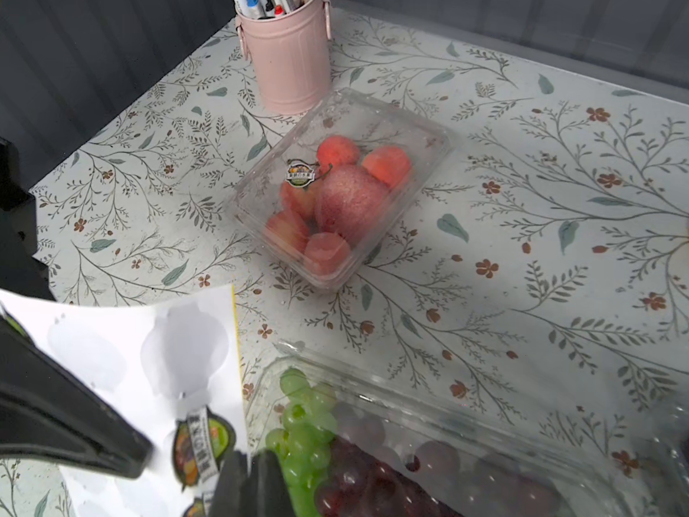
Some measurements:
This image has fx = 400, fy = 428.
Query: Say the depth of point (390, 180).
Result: 0.340 m.
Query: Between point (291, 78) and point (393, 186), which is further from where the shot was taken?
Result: Point (291, 78).
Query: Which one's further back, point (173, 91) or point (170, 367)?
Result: Point (173, 91).
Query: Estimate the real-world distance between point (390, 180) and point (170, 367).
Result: 0.280 m.
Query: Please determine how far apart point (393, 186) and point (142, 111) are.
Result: 0.402 m.
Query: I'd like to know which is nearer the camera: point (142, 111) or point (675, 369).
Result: Point (675, 369).
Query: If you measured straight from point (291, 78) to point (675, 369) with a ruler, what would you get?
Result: 0.401 m.
